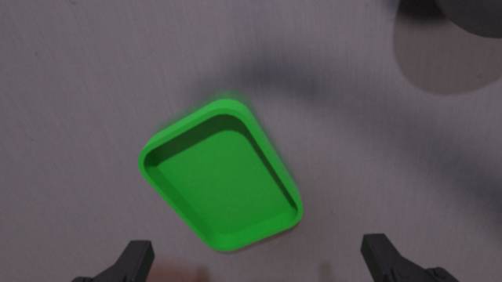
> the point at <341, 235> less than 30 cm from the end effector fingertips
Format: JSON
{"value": true}
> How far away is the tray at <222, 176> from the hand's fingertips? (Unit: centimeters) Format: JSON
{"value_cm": 10.5}
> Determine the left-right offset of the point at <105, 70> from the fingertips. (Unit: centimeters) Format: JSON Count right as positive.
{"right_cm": -10.7}
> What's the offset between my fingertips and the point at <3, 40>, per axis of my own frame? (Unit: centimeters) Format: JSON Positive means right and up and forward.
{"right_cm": -17.3, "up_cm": 8.6, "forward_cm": 10.0}
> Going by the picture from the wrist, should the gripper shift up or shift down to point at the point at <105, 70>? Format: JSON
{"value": "up"}
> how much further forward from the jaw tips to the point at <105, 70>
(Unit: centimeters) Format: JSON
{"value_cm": 10.0}
